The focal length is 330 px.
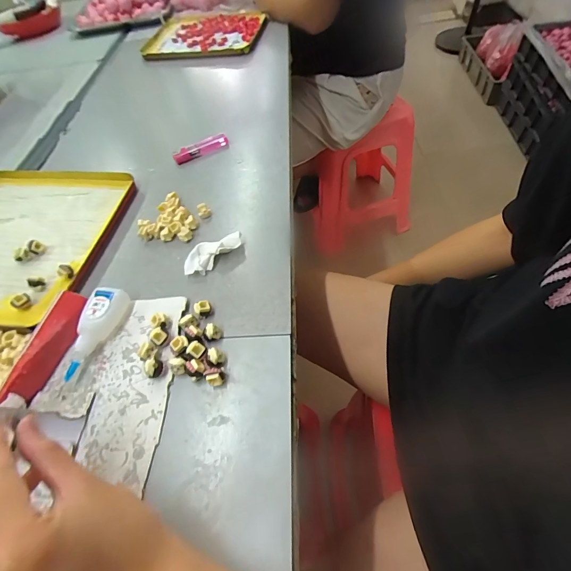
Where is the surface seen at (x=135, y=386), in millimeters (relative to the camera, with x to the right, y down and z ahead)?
(-129, 87, 285)

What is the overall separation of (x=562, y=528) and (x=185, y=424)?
505mm

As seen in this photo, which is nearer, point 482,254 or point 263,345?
point 263,345

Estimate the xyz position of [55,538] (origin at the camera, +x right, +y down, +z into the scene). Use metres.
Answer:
(-0.106, 0.116, 0.152)

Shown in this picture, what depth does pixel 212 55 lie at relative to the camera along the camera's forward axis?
25.91 inches

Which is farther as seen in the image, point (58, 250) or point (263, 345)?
point (58, 250)

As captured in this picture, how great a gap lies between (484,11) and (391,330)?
257.2 centimetres

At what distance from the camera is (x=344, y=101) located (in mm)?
855

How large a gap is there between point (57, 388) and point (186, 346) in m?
0.118

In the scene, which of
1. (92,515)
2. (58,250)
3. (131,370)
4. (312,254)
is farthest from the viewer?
(312,254)

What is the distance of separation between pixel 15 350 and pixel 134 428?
5.72 inches

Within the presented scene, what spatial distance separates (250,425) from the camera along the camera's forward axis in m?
0.262

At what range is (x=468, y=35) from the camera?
6.313 feet

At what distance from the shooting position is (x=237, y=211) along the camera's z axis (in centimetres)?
40.5

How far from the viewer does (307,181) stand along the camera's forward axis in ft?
3.567

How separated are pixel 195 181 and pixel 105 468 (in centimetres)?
33.4

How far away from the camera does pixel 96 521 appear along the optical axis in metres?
0.171

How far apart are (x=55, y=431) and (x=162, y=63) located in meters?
0.710

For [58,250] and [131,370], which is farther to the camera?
[58,250]

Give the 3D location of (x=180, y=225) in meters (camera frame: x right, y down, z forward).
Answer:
(-0.120, -0.069, 0.379)

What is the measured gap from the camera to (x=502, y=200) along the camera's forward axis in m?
1.964

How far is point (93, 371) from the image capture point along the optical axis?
29.8 centimetres

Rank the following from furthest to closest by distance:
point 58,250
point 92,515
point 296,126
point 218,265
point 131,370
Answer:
point 296,126
point 58,250
point 218,265
point 131,370
point 92,515
